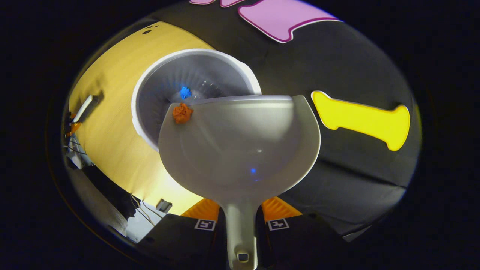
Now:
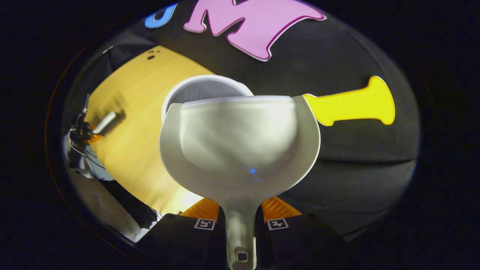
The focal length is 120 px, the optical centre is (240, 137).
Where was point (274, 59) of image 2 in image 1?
[294, 43]
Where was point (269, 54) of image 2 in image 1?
[290, 37]
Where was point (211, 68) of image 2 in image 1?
[210, 42]
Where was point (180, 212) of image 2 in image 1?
[161, 199]
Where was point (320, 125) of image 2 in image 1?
[322, 129]
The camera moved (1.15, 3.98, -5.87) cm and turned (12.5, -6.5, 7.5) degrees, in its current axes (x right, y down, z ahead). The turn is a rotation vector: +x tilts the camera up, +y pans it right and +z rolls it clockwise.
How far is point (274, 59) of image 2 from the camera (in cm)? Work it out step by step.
Same point in image 1: (294, 43)
Lens distortion: too large to triangulate
Estimated depth: about 24.5 cm
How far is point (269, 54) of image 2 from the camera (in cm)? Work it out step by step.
Same point in image 1: (290, 37)
Lens distortion: too large to triangulate
Estimated depth: about 23.5 cm
